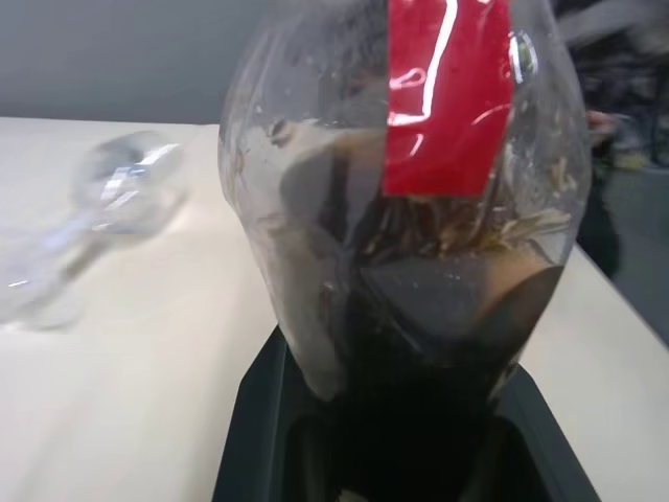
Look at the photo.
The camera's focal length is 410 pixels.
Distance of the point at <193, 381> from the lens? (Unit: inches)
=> Looking through the camera, the point at <193, 381> is about 8.0in away.
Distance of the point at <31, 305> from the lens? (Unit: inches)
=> Looking through the camera, the point at <31, 305> is about 9.6in away.
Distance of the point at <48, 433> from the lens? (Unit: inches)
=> Looking through the camera, the point at <48, 433> is about 7.1in away.
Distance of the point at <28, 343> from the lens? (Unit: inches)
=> Looking through the camera, the point at <28, 343> is about 8.7in away.
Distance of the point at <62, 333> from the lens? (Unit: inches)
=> Looking through the camera, the point at <62, 333> is about 9.0in away.
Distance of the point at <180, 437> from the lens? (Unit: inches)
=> Looking through the camera, the point at <180, 437> is about 7.2in away.
